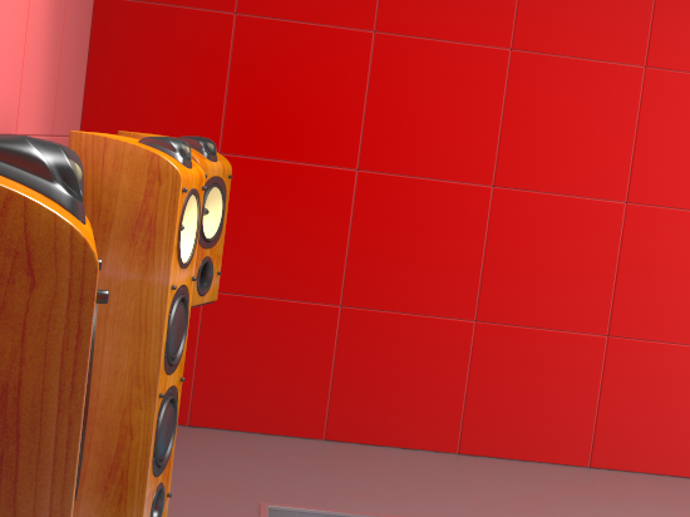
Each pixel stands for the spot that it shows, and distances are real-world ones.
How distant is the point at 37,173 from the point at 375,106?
3282 mm

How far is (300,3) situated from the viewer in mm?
3936

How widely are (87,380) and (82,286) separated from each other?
71 millimetres

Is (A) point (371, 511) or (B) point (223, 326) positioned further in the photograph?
(B) point (223, 326)

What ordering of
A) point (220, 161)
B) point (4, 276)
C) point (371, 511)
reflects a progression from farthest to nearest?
point (371, 511), point (220, 161), point (4, 276)

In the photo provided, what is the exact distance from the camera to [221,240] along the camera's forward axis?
2849 millimetres

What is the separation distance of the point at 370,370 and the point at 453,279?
1.49 ft

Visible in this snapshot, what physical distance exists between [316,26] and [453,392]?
142 centimetres

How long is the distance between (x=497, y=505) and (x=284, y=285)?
1.09 m

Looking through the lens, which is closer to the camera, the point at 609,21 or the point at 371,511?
the point at 371,511

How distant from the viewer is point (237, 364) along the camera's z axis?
406 centimetres

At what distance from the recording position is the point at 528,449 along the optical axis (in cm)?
417

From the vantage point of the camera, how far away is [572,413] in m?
4.16

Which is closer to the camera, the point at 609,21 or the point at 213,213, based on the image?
the point at 213,213

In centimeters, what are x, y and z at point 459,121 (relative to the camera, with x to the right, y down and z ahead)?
(42, -50, 402)

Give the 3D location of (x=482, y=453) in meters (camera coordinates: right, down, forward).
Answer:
(0.51, 0.72, 4.16)

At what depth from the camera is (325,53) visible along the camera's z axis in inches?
156

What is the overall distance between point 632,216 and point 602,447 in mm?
870

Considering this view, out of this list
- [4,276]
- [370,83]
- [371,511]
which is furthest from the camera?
[370,83]

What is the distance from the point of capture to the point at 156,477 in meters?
2.25

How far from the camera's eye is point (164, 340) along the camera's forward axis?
2.17m

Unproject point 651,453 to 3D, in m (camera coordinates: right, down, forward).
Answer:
(1.15, 0.73, 4.20)

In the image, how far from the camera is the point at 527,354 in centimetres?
413
